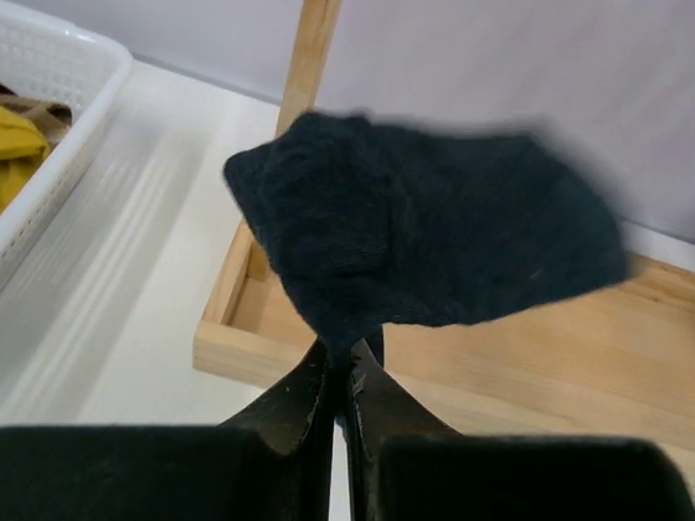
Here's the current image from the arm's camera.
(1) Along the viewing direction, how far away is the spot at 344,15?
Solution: 0.540 m, roughly.
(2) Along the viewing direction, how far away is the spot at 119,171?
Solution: 0.471 m, roughly.
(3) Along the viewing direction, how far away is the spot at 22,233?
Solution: 0.349 m, roughly.
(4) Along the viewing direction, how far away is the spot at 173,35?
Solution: 0.587 m, roughly.
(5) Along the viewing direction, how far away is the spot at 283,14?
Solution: 0.549 m, roughly.
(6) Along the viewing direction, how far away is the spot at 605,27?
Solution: 0.508 m, roughly.
